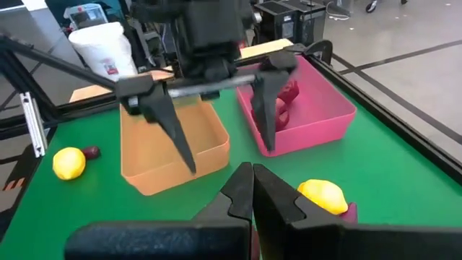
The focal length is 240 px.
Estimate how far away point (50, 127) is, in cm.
61.1
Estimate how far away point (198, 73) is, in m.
0.228
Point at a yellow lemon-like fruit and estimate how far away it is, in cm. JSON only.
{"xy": [323, 192], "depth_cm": 32.7}
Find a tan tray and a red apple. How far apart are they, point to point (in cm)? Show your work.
Tan tray: at (141, 159), depth ~ 48.0 cm
Red apple: at (289, 92), depth ~ 50.6 cm
Difference across the image ~ 34.0 cm
Depth difference = 50.6 - 48.0 = 2.6 cm
Distance = sqrt(difference across the image**2 + depth difference**2) = sqrt(34.0**2 + 2.6**2) = 34.1 cm
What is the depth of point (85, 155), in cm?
49.0
